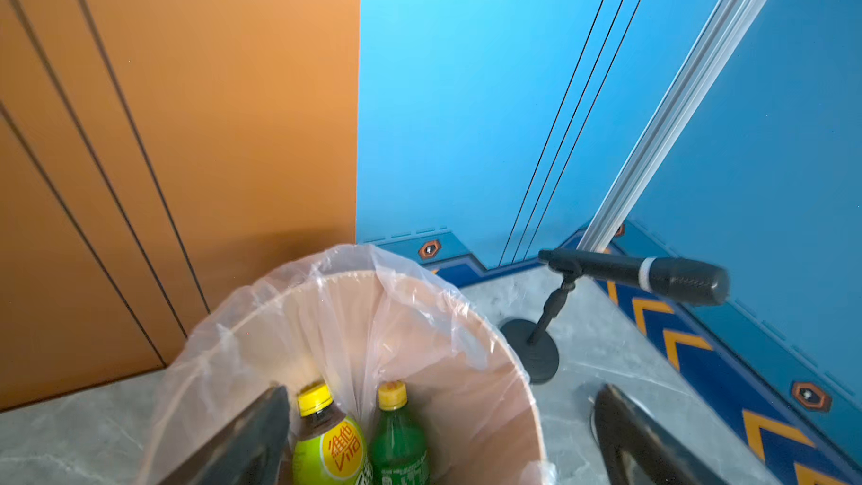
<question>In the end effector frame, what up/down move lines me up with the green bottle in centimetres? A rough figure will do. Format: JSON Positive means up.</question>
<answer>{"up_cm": -25}</answer>
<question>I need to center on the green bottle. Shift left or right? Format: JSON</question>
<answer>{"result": "left"}</answer>
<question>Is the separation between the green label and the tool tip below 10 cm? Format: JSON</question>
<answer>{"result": false}</answer>
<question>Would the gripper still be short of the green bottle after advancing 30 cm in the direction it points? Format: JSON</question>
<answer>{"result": false}</answer>
